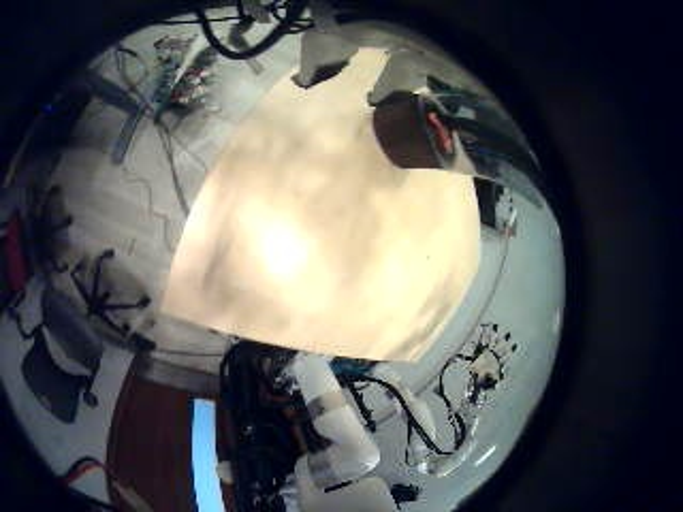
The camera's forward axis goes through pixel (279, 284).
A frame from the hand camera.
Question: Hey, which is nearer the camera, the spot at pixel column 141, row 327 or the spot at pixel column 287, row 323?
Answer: the spot at pixel column 287, row 323

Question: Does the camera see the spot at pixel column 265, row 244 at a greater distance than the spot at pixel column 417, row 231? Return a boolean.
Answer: false

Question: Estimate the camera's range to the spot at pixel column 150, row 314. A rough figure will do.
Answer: about 0.99 meters

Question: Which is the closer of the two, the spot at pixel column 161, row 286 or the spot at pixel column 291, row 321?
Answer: the spot at pixel column 291, row 321

